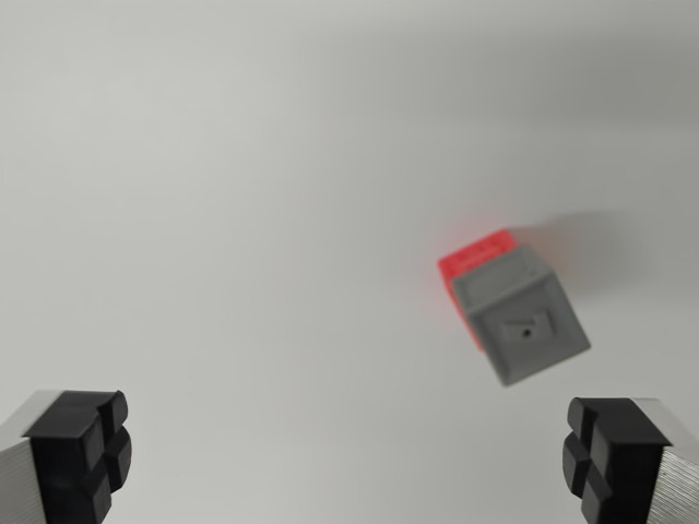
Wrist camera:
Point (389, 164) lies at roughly 38.9cm from the camera.
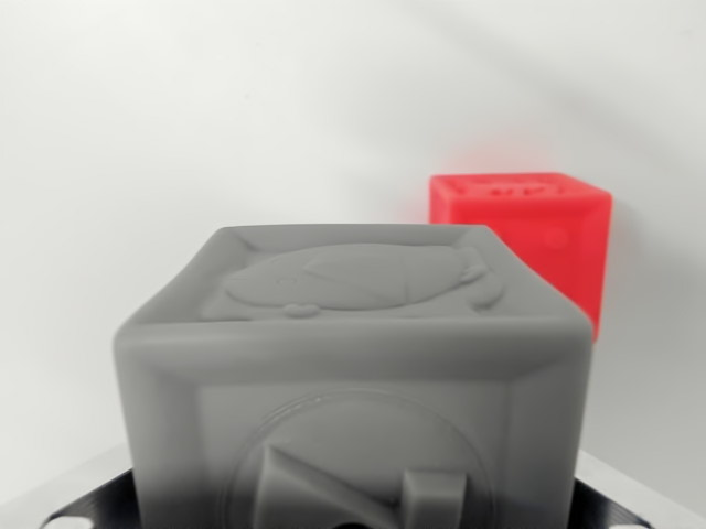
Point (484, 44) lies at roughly 21.9cm from the camera.
